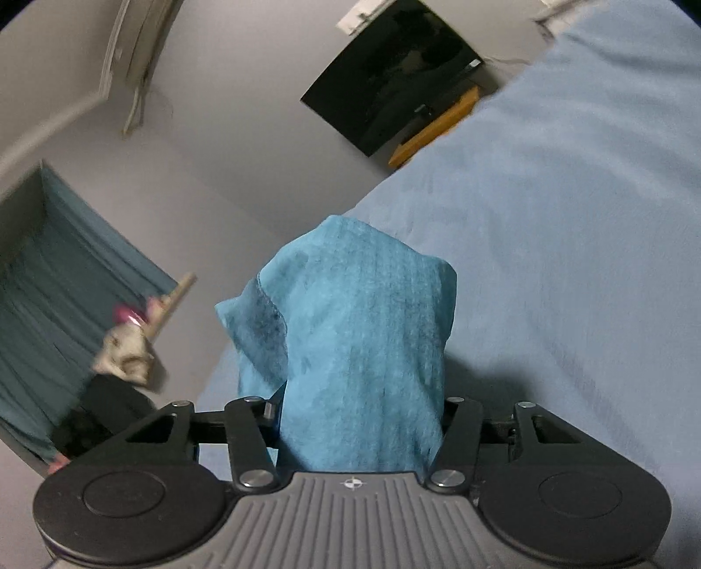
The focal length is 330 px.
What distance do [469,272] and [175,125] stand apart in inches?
102.54

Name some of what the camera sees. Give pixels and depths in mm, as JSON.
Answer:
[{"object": "dark screen", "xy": [394, 74], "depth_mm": 1198}]

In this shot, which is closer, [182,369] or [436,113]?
[436,113]

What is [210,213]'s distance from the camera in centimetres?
225.5

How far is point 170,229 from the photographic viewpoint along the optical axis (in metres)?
2.03

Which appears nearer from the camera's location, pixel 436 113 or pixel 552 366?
pixel 552 366

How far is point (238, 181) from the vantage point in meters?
2.21

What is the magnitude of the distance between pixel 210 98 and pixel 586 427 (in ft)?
7.97

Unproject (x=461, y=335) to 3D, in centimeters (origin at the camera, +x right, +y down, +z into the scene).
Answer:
(10.2, 2.9, 30.0)

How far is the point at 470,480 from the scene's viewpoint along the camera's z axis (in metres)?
0.06

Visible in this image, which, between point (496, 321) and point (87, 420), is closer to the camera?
point (496, 321)

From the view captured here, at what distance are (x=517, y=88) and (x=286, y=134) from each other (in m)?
1.60

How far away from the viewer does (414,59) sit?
111.7 centimetres

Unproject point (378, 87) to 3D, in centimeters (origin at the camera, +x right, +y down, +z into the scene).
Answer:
(11.1, -101.1, 127.2)

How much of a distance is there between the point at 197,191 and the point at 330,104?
4.547ft

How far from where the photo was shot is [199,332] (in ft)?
6.51

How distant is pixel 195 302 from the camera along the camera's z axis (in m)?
2.02

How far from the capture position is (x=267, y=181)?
6.978ft
